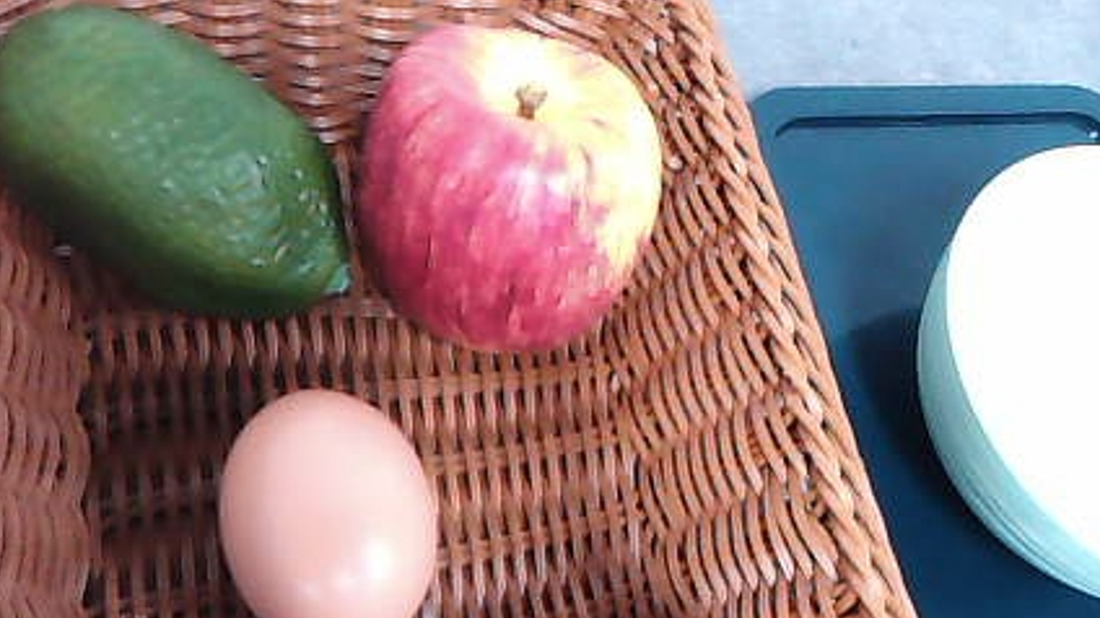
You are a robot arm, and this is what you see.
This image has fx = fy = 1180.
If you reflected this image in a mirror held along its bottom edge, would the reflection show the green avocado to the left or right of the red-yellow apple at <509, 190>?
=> left
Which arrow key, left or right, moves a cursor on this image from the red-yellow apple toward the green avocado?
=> left
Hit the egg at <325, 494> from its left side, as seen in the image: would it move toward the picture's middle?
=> yes
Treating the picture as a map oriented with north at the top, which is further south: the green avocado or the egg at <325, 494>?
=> the egg
